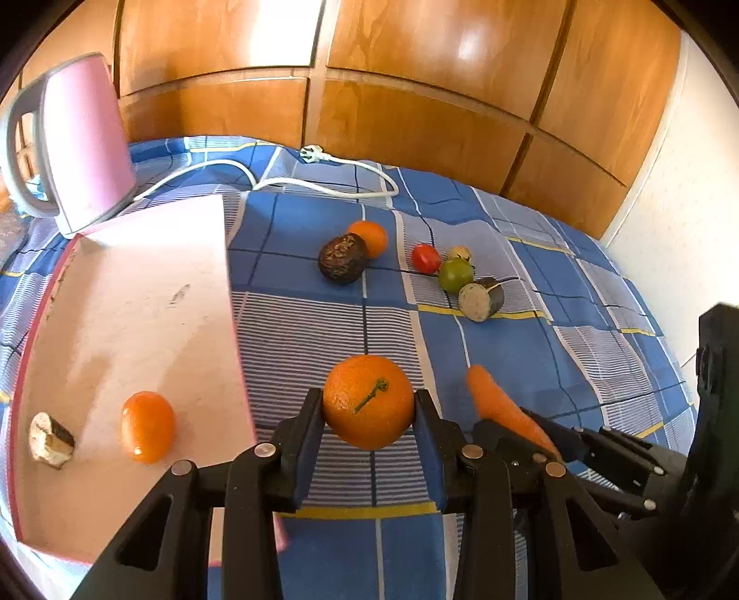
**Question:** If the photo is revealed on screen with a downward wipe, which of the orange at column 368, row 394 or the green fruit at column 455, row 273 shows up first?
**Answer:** the green fruit

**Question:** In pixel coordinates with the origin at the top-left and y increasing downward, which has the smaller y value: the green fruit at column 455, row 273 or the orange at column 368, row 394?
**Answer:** the green fruit

